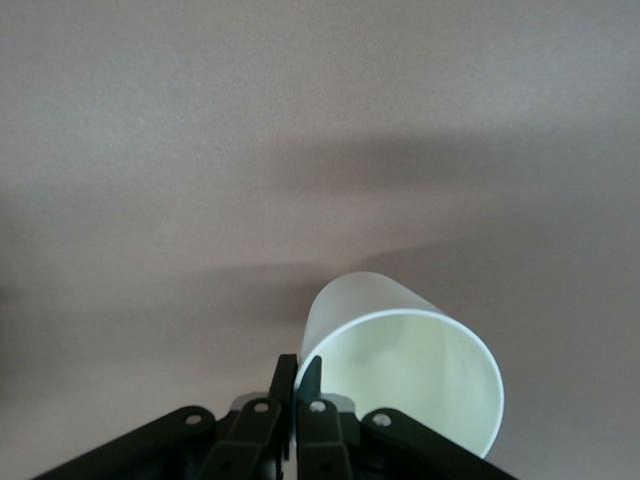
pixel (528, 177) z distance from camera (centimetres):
24
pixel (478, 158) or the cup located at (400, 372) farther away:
pixel (478, 158)
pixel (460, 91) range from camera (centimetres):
23
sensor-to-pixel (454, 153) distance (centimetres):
24
